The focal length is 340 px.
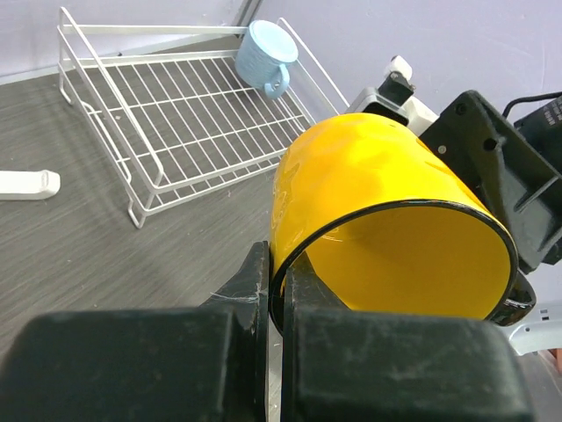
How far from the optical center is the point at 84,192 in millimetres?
452

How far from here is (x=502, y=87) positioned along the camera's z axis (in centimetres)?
62.2

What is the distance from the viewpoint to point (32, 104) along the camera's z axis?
47.5 centimetres

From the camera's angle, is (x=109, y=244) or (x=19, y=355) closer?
(x=19, y=355)

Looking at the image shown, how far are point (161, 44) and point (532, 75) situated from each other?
67.5cm

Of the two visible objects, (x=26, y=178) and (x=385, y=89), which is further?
(x=26, y=178)

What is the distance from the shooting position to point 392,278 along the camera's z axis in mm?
165

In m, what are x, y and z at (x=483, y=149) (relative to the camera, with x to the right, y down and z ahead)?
(0.124, -0.038, 0.209)

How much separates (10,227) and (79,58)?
29.3 centimetres

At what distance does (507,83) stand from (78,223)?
0.733m

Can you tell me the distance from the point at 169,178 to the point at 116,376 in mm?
525

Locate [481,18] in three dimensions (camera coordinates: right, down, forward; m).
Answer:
(0.347, -0.337, 0.588)

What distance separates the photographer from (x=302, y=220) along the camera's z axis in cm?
11.3

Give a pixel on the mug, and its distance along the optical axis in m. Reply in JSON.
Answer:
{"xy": [378, 206], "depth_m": 0.100}

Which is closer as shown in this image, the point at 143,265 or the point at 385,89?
the point at 385,89

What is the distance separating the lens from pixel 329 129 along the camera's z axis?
0.143 metres

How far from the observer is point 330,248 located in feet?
0.585

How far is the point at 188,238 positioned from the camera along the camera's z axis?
0.495 meters
